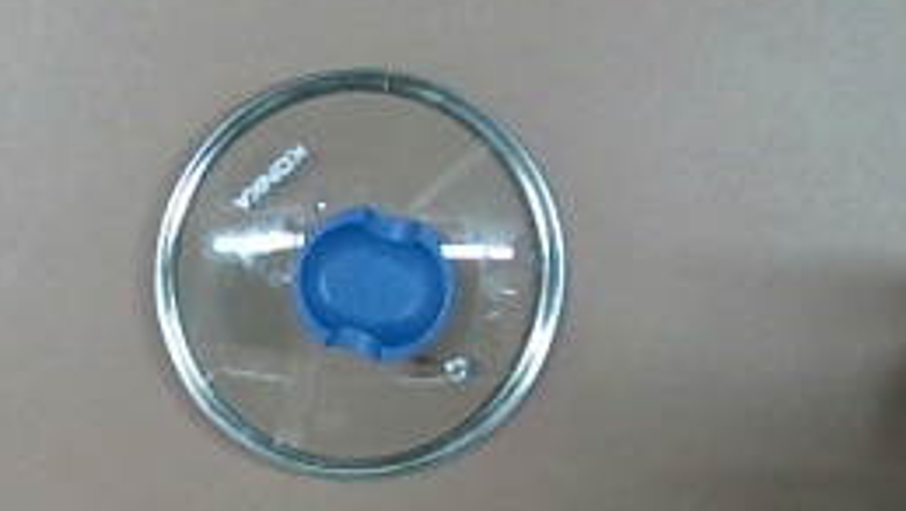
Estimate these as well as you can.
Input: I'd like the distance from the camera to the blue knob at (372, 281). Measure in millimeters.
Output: 527 millimeters
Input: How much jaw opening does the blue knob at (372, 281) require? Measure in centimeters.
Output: 6.1 centimeters
